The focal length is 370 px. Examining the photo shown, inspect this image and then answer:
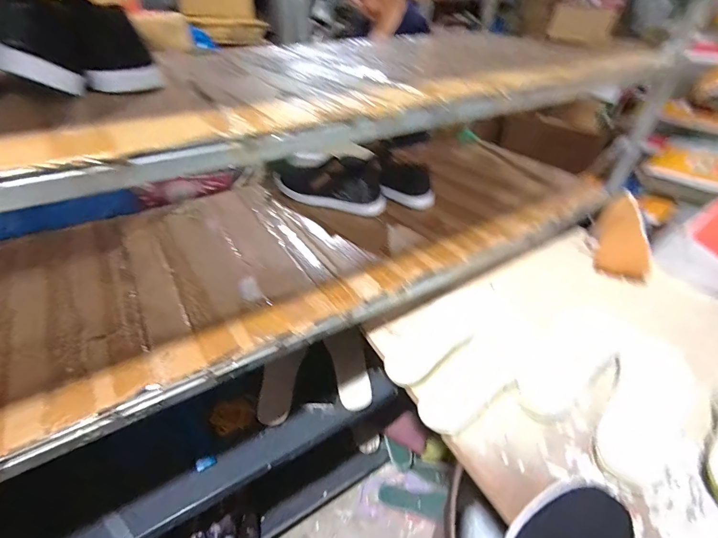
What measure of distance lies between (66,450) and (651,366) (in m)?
0.759

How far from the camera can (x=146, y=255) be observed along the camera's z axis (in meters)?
0.636

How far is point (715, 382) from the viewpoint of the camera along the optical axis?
53.4 centimetres

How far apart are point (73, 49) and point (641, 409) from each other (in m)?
0.886

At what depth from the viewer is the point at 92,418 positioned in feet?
1.343

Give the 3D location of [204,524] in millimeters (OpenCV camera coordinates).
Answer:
(-287, 475, 684)

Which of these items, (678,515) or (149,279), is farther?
(149,279)

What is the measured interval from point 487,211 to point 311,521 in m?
0.863

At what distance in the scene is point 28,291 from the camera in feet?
1.854

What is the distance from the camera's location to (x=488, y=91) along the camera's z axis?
0.461 m

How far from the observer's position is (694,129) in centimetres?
123.3

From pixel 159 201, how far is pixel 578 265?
929mm

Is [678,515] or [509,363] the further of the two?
[509,363]

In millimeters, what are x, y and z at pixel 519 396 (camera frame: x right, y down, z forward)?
(230, 184, 529)

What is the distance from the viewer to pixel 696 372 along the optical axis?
1.799 feet

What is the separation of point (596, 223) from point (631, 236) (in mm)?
121

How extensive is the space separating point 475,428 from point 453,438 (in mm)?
34

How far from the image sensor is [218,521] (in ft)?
2.295

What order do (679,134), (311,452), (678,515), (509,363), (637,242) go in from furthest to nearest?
1. (679,134)
2. (311,452)
3. (637,242)
4. (509,363)
5. (678,515)

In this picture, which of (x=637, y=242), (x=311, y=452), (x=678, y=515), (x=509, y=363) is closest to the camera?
(x=678, y=515)

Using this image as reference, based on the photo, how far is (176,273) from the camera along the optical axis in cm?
61.8

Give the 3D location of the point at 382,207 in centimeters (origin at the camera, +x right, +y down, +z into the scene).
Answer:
(4.9, -13.1, 77.9)
